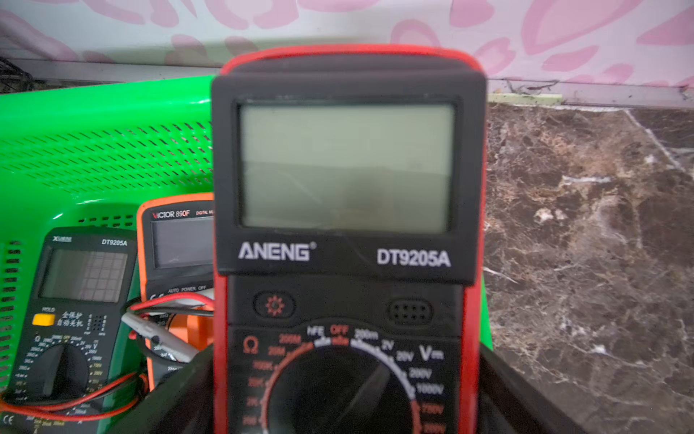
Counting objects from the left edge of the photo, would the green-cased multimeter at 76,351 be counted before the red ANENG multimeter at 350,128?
yes

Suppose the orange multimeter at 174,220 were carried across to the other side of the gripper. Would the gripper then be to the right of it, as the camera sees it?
no

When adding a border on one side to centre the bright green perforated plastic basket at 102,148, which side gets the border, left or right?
left

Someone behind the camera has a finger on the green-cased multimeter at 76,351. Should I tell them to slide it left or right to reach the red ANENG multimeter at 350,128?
right

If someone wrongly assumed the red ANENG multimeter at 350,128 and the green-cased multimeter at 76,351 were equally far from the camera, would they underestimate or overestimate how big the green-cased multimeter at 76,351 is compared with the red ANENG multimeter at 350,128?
underestimate

